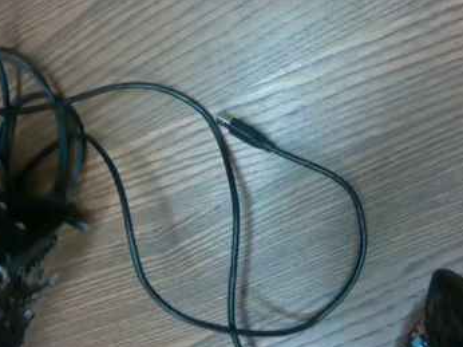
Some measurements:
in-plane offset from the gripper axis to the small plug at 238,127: right: 0.3 cm, then down: 6.5 cm
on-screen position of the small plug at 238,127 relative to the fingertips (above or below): above
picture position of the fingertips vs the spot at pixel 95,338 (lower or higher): higher
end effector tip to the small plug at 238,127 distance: 24.0 cm
